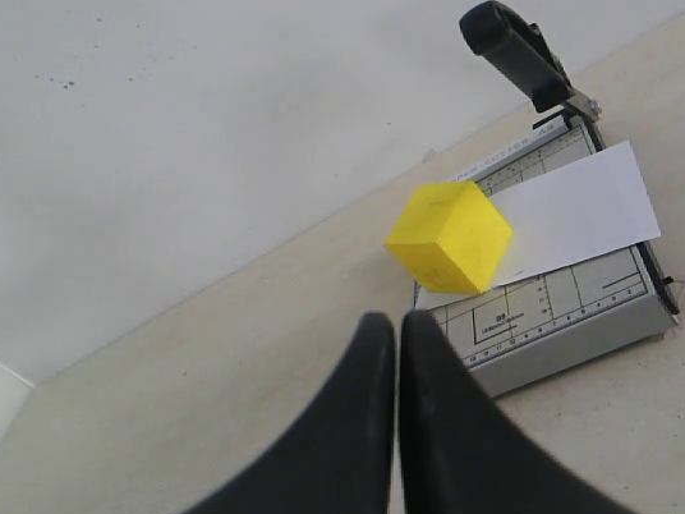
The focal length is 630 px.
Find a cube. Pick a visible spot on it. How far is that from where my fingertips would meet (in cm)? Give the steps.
Where the fingertips would meet: pixel (396, 355), depth: about 12.0 cm
Cube: pixel (450, 238), depth: about 44.1 cm
Forward = object depth - fingertip depth = 44.1 - 12.0 = 32.1 cm
Right of the fingertips: about 3.7 cm
Down from the fingertips: about 0.3 cm
Total distance = sqrt(forward^2 + right^2 + down^2) = sqrt(32.1^2 + 3.7^2 + 0.3^2) = 32.3 cm
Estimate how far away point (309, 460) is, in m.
0.07
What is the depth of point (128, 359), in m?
0.90
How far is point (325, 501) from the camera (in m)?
0.06
